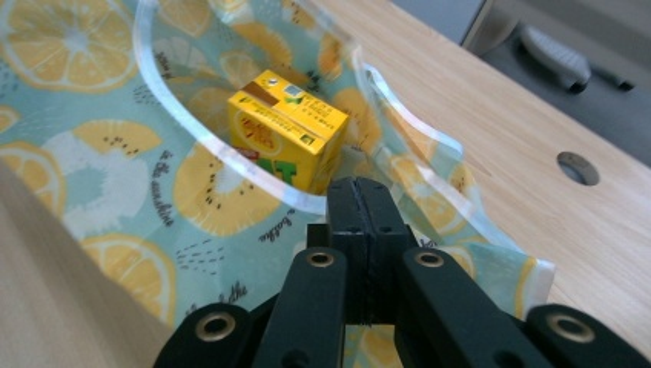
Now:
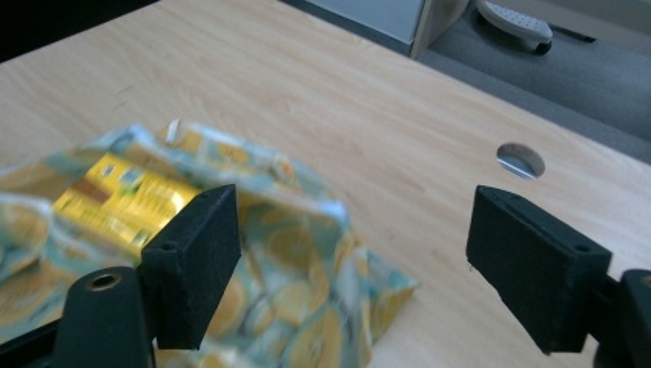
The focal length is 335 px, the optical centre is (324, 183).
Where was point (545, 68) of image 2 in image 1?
[577, 107]
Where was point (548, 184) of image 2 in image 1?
[601, 193]
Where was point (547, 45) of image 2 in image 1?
[582, 86]
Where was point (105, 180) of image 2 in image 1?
[271, 88]
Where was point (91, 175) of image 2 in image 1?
[258, 82]
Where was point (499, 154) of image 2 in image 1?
[558, 160]
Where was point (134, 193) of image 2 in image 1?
[298, 103]
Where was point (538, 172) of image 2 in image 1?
[590, 182]
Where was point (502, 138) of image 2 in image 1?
[563, 147]
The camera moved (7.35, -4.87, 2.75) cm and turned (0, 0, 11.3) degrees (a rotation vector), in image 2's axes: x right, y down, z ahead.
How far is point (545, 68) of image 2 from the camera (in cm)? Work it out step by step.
Same point in image 1: (577, 107)
Lens distortion: small
With the camera's turn undone = (577, 107) rotated by (0, 0, -11.3) degrees = (557, 59)
Disparity in x = 557 - 545 = 12 px
Pixels from centre = 557 - 324 = 233 px
Depth = (focal length * move right - pixels from centre * move ahead) / disparity = (335 * 7.35 - 233 * 2.75) / 12 = (2462.25 - 640.75) / 12 = 1821.5 / 12 = 151.8 cm
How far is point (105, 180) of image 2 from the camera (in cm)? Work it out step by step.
Same point in image 1: (271, 88)
Lens distortion: small
With the camera's turn undone = (271, 88) rotated by (0, 0, -11.3) degrees = (253, 100)
Disparity in x = 253 - 105 = 148 px
Pixels from centre = 253 - 324 = -71 px
Depth = (focal length * move right - pixels from centre * move ahead) / disparity = (335 * 7.35 - (-71) * 2.75) / 148 = (2462.25 - (-195.25)) / 148 = 2657.5 / 148 = 18.0 cm
